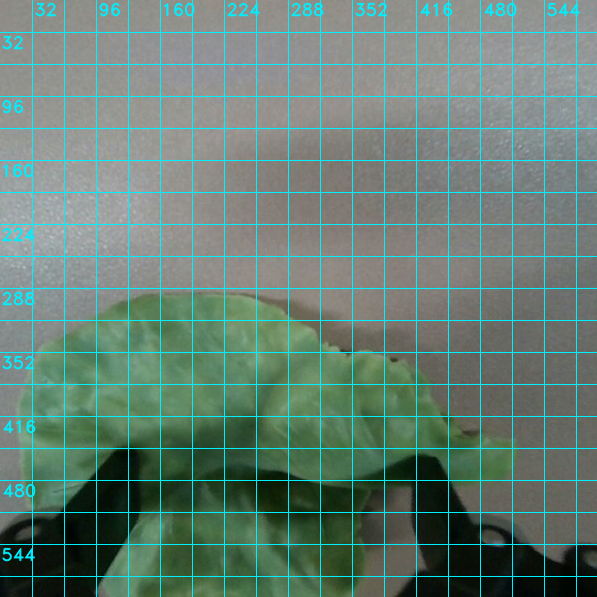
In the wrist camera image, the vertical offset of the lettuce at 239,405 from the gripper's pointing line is 3.5 centimetres up.
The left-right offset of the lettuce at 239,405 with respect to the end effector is 0.8 centimetres left.
